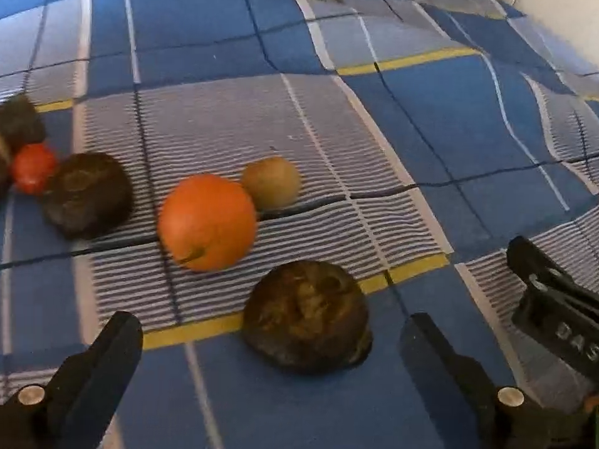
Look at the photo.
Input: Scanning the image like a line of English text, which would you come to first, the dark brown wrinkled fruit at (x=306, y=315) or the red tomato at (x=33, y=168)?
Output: the red tomato
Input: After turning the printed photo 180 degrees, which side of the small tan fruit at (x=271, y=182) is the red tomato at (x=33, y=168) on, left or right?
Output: right
